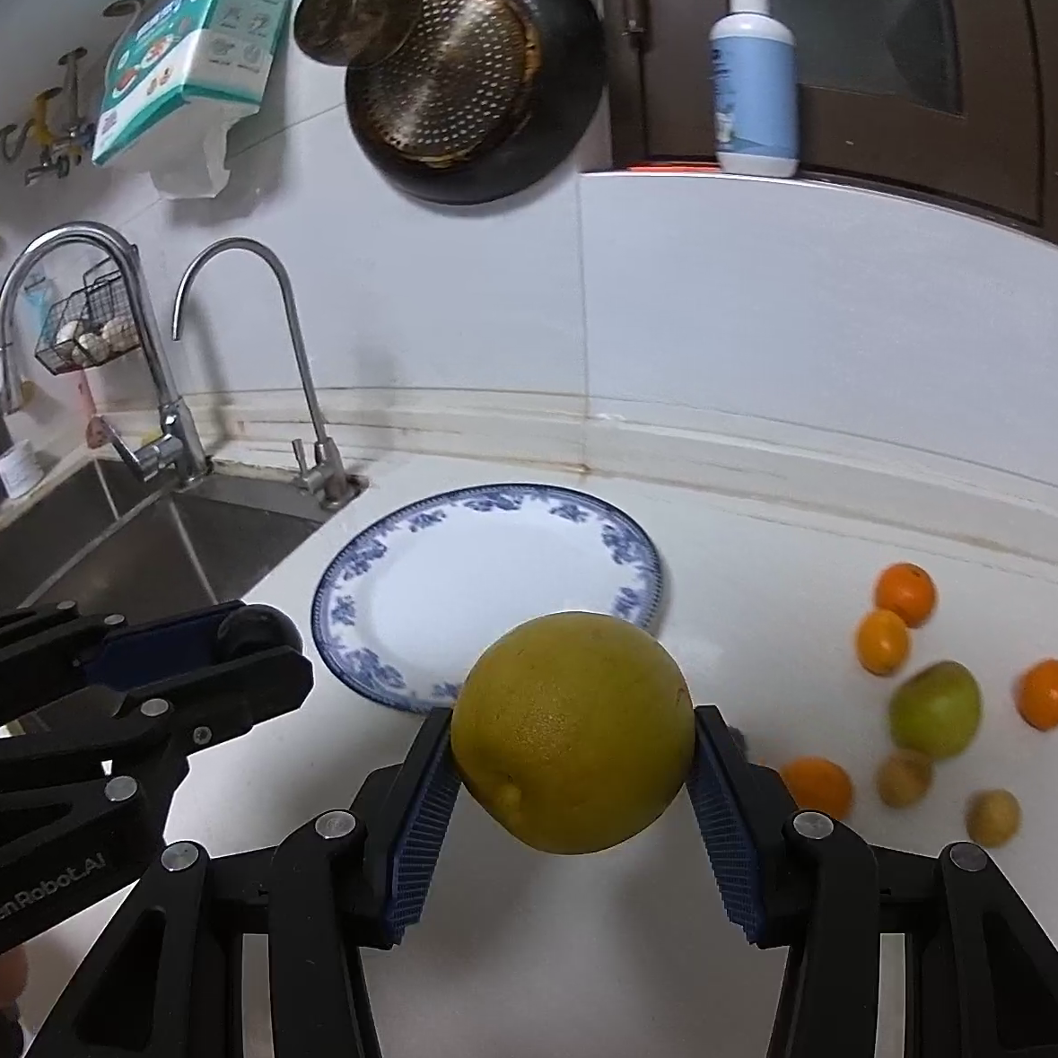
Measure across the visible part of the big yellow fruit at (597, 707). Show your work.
Real span ≈ 4.6 cm
Opposite edges: (491, 814), (660, 645)
Span in pixels = √((660 − 491)² + (814 − 645)²) = 239 px
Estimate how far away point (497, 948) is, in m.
0.17
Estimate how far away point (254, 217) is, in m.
0.43
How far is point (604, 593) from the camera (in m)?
0.33
